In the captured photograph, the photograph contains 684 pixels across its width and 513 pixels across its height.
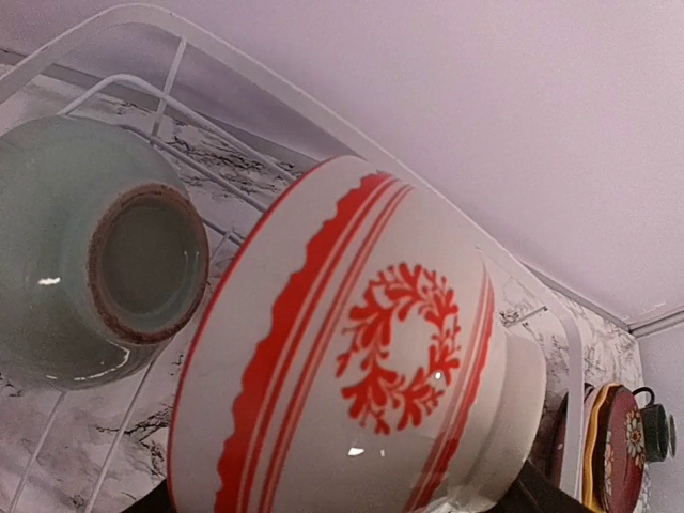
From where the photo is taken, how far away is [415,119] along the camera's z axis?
10.48 inches

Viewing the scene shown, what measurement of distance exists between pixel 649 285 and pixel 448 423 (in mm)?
660

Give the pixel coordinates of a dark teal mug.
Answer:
(657,433)

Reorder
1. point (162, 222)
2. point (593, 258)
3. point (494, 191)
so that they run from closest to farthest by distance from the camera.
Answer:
point (162, 222) < point (494, 191) < point (593, 258)

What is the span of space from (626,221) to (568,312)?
0.870 ft

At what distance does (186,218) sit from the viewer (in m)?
0.111

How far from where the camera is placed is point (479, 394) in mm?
61

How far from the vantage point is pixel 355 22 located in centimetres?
19.8

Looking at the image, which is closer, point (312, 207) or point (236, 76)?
point (312, 207)

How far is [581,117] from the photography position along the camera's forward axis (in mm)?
238

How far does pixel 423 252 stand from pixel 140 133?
23.8 centimetres

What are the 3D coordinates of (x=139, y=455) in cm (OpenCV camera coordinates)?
(-10.8, 9.9, 14.7)

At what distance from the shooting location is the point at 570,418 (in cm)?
16.7

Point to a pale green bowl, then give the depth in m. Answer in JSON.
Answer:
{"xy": [96, 251], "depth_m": 0.085}

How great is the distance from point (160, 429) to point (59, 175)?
13.7cm

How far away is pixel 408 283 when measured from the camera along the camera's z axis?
0.061m

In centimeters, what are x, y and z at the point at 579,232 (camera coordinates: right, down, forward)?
(28.0, -3.8, 37.5)

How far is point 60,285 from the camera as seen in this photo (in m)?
0.078
